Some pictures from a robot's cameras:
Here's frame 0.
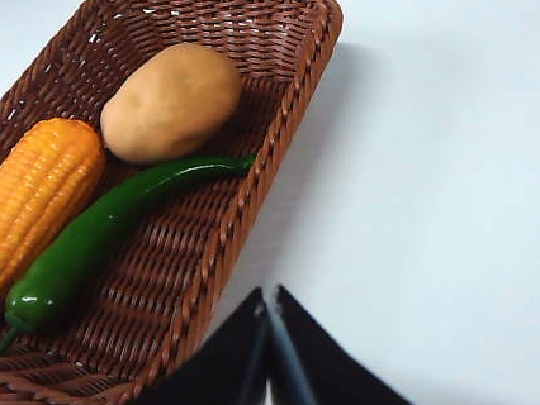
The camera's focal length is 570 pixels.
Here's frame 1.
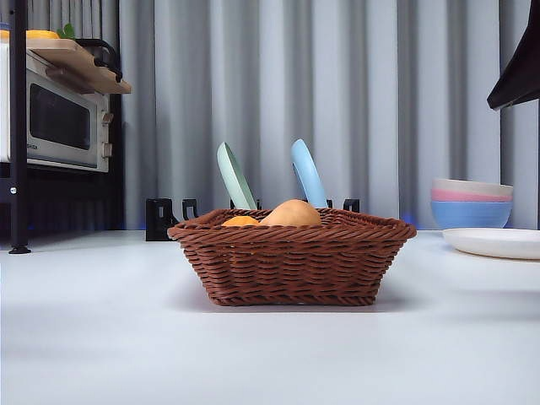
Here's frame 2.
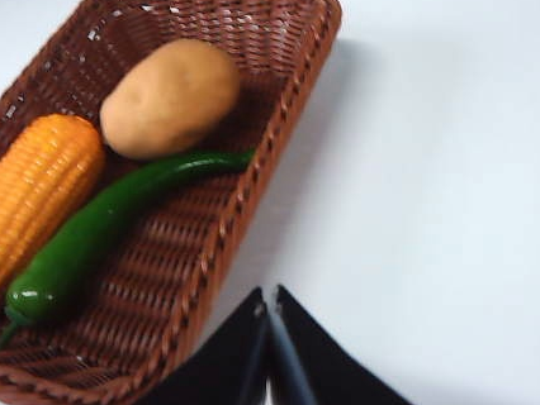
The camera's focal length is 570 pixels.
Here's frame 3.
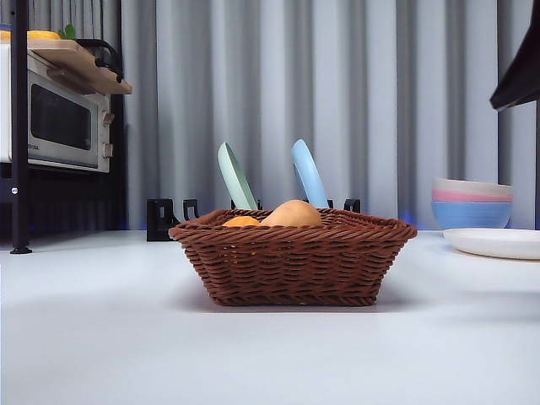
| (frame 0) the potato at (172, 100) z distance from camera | 12.8 in |
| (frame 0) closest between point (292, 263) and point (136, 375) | Point (136, 375) |
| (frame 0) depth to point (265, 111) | 15.8 in |
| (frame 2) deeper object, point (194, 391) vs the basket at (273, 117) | The basket at (273, 117) |
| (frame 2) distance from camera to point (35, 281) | 11.6 in |
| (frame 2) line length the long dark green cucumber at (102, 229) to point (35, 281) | 1.7 in |
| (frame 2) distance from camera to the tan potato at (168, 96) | 12.8 in |
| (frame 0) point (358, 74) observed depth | 16.5 in |
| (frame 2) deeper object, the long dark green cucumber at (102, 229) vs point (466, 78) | Point (466, 78) |
